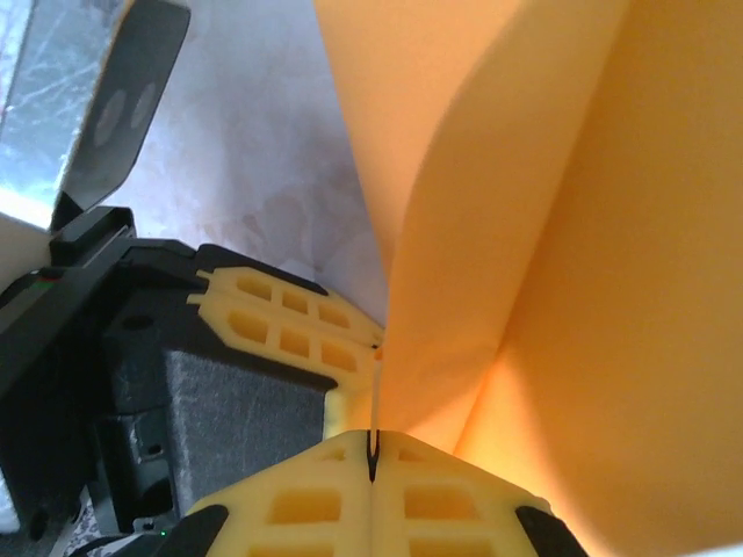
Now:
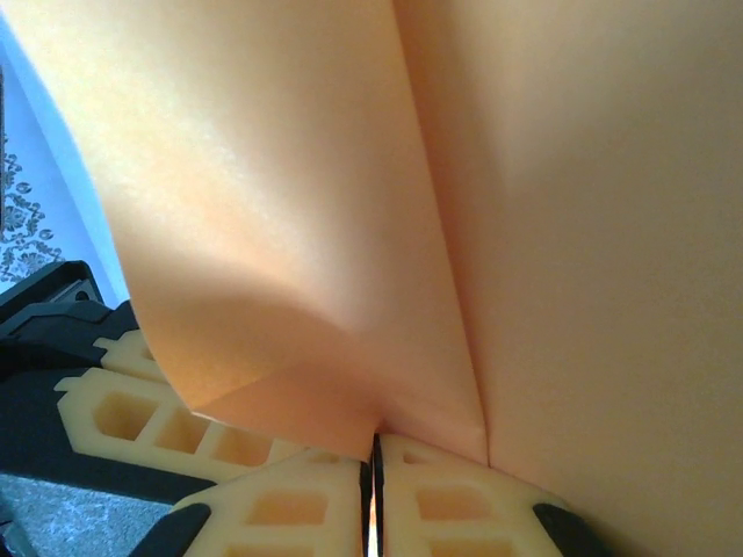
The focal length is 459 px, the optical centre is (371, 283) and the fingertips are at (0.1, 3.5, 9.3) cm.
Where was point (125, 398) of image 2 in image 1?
[245, 313]
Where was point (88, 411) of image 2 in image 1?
[223, 320]
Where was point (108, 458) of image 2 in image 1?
[252, 353]
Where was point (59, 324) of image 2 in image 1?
[162, 255]
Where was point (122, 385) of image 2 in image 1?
[240, 303]
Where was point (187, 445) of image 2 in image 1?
[301, 351]
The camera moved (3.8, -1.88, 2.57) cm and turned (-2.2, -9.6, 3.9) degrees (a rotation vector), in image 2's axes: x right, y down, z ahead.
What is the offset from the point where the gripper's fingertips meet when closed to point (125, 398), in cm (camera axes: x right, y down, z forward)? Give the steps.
Same point in image 1: (245, 313)
Lens distortion: small
Corrected for the turn = (245, 313) rotated by (2.2, 9.6, -3.9) degrees = (327, 300)
Shift in x = 327 − 125 = 202 px
Pixels from centre = 327 − 371 = -44 px
Depth = (focal length × move right − pixels from centre × move ahead) ÷ shift = (459 × 3.8 − (-44) × 2.57) ÷ 202 = (1744.2 − (-113.08)) ÷ 202 = 1857.28 ÷ 202 = 9.2 cm
Right of the camera = (x − centre x) × depth ÷ focal length = (125 − 371) × 9.2 ÷ 459 = -4.9 cm
Down from the camera = (y − centre y) × depth ÷ focal length = (398 − 283) × 9.2 ÷ 459 = 2.3 cm
Offset = (right, down, depth) − fingertips = (-4.9, 2.3, 9.2) − (0.1, 3.5, 9.3) = (-5.0, -1.2, -0.1) cm
Between the fingers? no
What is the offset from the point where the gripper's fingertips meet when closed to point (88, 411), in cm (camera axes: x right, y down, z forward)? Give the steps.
Same point in image 1: (223, 320)
Lens distortion: small
Corrected for the turn = (223, 320) rotated by (2.2, 9.6, -3.9) degrees = (307, 308)
Shift in x = 307 − 88 = 219 px
Pixels from centre = 307 − 371 = -64 px
Depth = (focal length × move right − pixels from centre × move ahead) ÷ shift = (459 × 3.8 − (-64) × 2.57) ÷ 219 = (1744.2 − (-164.48)) ÷ 219 = 1908.68 ÷ 219 = 8.7 cm
Right of the camera = (x − centre x) × depth ÷ focal length = (88 − 371) × 8.7 ÷ 459 = -5.4 cm
Down from the camera = (y − centre y) × depth ÷ focal length = (411 − 283) × 8.7 ÷ 459 = 2.4 cm
Offset = (right, down, depth) − fingertips = (-5.4, 2.4, 8.7) − (0.1, 3.5, 9.3) = (-5.5, -1.1, -0.6) cm
Between the fingers? no
